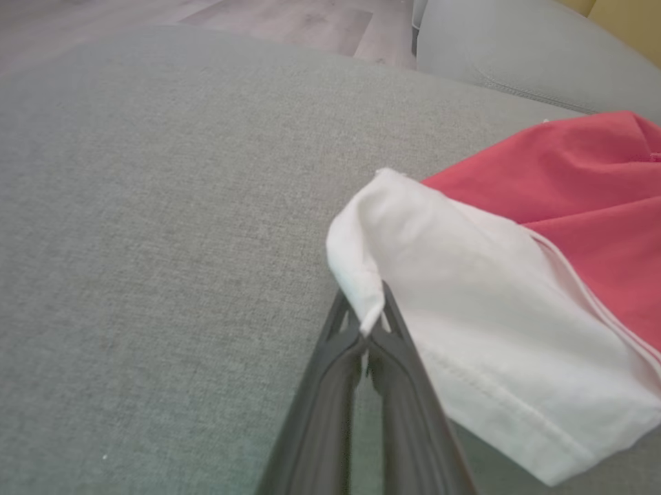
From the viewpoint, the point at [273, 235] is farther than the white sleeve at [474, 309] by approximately 2.1 inches.
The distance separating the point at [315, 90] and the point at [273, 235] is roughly 6.4 inches.
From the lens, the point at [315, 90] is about 10.8 inches away.
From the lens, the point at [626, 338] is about 4.4 inches away.
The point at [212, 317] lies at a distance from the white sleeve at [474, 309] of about 4.0 inches.
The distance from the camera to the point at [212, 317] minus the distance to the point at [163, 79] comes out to -5.1 inches.
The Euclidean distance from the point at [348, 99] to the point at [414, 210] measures 7.4 inches.
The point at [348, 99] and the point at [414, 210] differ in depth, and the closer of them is the point at [414, 210].
